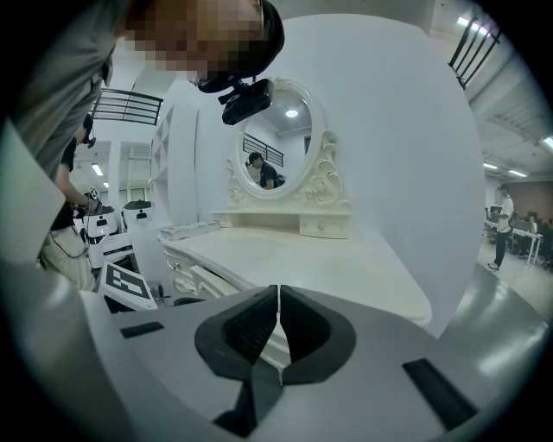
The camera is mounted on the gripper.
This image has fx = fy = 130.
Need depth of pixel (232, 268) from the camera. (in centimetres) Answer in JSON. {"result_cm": 24.8}
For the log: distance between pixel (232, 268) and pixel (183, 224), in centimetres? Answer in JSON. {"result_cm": 100.8}
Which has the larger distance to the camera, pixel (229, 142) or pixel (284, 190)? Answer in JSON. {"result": "pixel (229, 142)"}
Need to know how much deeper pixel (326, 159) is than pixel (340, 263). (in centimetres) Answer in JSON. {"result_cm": 23.3}
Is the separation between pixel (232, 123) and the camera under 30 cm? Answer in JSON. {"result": true}
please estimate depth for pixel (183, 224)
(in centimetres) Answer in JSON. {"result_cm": 95.2}
